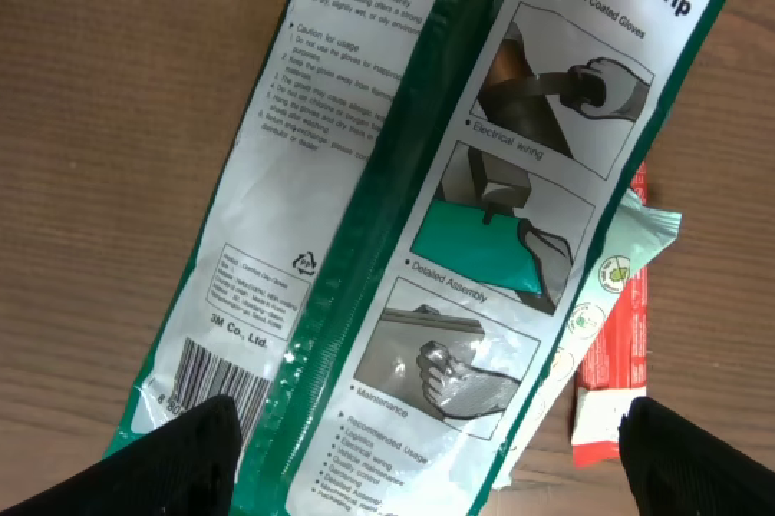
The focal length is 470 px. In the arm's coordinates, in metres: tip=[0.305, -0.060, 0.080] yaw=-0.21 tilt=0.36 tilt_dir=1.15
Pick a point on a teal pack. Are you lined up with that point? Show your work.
Teal pack: pixel (470, 112)
Where the gripper would land: (409, 343)
Offset right in the picture ≈ 0.018 m
Offset up in the picture ≈ 0.073 m
Picture right, in the arm's axes = (cos(yaw), sin(yaw)) = (cos(-0.21), sin(-0.21)) = (0.978, -0.208)
Picture up, in the arm's axes = (-sin(yaw), cos(yaw)) = (0.208, 0.978)
Move = offset right × picture right + offset up × picture up = 0.018 × (0.978, -0.208) + 0.073 × (0.208, 0.978) = (0.033, 0.068) m
Goal = tip + move = (0.305, -0.060) + (0.033, 0.068) = (0.338, 0.008) m
Length of the move = √(0.033² + 0.068²) = 0.076 m
Lined up (within 0.02 m)? 0.076 ≥ 0.02, so no
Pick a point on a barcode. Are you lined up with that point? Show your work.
Barcode: pixel (208, 377)
Where the gripper would land: (409, 343)
Offset right in the picture ≈ -0.070 m
Offset up in the picture ≈ -0.017 m
Picture right, in the arm's axes = (cos(yaw), sin(yaw)) = (cos(-0.21), sin(-0.21)) = (0.978, -0.208)
Picture up, in the arm's axes = (-sin(yaw), cos(yaw)) = (0.208, 0.978)
Move = offset right × picture right + offset up × picture up = -0.070 × (0.978, -0.208) + (-0.017) × (0.208, 0.978) = (-0.072, -0.002) m
Goal = tip + move = (0.305, -0.060) + (-0.072, -0.002) = (0.233, -0.062) m
Length of the move = √((-0.072)² + (-0.002)²) = 0.072 m
Lined up (within 0.02 m)? 0.072 ≥ 0.02, so no
